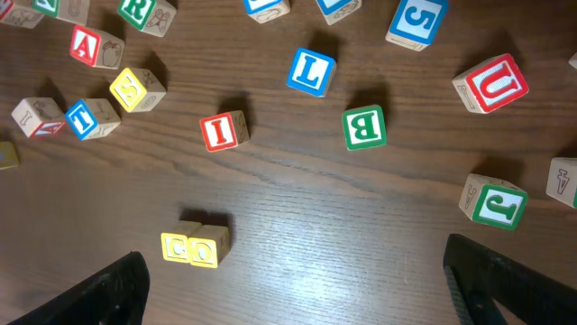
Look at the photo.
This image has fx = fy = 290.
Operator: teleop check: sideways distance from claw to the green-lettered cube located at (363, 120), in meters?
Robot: Right: 0.058 m.
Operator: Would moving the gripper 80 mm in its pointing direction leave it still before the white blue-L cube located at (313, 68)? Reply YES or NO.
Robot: YES.
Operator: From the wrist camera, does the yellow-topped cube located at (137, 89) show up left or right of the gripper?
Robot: Left.
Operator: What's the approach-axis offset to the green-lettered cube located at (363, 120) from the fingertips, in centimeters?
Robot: 14.2 cm.
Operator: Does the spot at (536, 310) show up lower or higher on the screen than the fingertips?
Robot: Lower.
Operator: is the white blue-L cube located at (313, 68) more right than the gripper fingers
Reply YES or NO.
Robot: YES.
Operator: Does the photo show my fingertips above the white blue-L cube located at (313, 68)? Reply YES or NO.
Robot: NO.
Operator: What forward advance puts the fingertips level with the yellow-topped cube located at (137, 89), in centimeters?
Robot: 19.2 cm.
